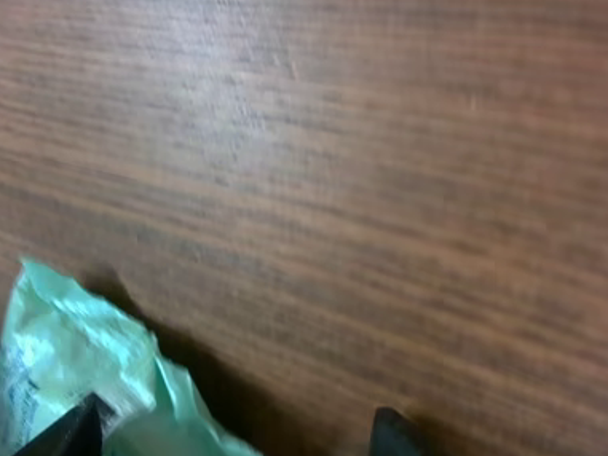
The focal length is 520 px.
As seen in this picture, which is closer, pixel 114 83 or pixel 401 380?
pixel 401 380

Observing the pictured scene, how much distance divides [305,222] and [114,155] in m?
0.054

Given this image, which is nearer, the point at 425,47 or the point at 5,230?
the point at 425,47

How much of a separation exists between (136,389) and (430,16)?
0.090 meters

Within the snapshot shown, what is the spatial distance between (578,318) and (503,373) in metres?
0.015

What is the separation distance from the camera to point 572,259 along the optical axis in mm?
92

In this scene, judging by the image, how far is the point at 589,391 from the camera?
91 mm

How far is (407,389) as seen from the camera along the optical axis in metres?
0.102

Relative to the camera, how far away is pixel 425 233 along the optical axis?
10.0cm

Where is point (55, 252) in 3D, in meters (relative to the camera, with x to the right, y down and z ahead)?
(-0.069, 0.007, 0.136)

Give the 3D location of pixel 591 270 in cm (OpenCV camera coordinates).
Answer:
(4.6, 0.7, 9.1)

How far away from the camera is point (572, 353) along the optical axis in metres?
0.092

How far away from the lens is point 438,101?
0.099m

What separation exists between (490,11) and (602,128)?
0.088 feet

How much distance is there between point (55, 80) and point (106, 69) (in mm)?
19

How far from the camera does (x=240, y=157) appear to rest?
4.48 inches

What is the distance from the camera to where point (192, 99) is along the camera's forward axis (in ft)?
0.386

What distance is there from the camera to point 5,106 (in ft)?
0.464

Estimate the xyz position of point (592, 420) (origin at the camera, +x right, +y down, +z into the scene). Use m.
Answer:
(0.047, 0.032, 0.091)

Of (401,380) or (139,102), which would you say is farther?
(139,102)

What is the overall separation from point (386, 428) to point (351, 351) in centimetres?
2.2
